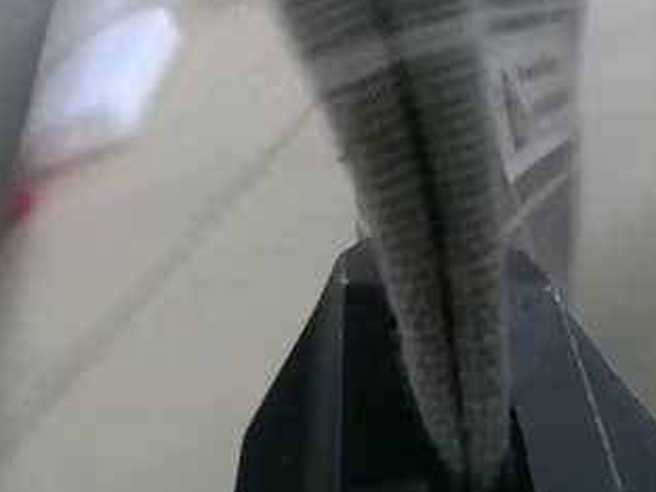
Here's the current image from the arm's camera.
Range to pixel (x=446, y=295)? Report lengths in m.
The camera is 0.061 m from pixel (x=446, y=295).
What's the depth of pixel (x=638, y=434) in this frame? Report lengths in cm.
The camera is 6.1 cm from pixel (x=638, y=434).
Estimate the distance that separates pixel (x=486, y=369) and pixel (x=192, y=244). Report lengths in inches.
The distance is about 10.8 in.
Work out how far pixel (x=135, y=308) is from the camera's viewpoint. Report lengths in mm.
The depth is 308 mm.
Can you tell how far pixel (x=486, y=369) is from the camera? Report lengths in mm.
61 mm, roughly.
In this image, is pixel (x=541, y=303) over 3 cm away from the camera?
Yes
